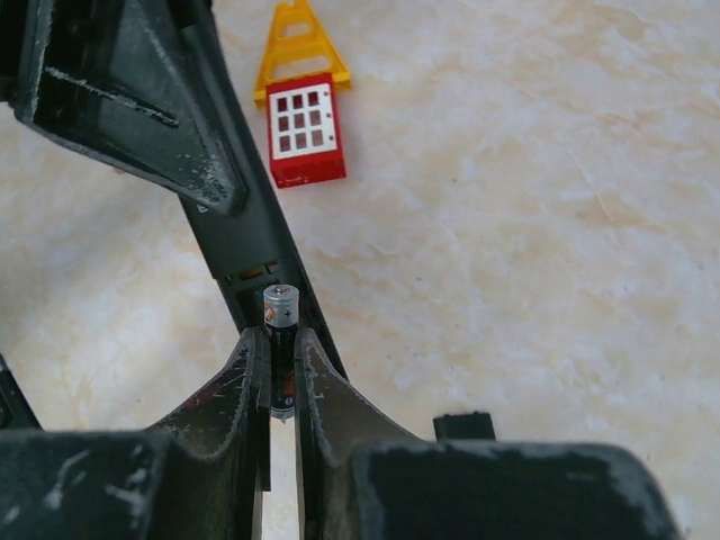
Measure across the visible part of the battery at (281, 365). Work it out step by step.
True size ~ 3.9 cm
Edge pixels: (281, 285), (281, 419)
Size in pixels = 419 - 285 = 134 px
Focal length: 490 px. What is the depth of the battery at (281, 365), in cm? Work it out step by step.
Depth = focal length * true size / size in pixels = 490 * 3.9 / 134 = 14.3 cm
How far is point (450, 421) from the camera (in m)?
0.340
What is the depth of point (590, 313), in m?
0.354
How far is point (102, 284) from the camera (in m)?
0.445
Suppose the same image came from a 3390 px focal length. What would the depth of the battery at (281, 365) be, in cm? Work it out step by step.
Depth = focal length * true size / size in pixels = 3390 * 3.9 / 134 = 98.7 cm
